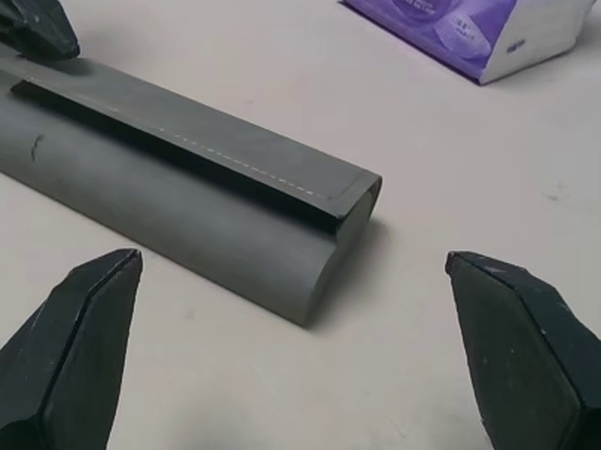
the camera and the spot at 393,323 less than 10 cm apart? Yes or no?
No.

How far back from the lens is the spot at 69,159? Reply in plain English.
I'd say 21.0 cm.

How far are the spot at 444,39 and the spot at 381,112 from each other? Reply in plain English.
Straight line: 7.0 cm.

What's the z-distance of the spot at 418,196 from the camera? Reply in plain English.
The camera is 25.5 cm from the spot at 418,196.

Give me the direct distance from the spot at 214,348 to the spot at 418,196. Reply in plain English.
11.6 cm or so.

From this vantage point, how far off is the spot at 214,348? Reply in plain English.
The camera is 18.5 cm from the spot at 214,348.

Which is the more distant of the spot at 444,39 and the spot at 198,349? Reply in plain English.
Probably the spot at 444,39.

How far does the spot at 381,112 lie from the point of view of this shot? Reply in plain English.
29.9 cm, roughly.

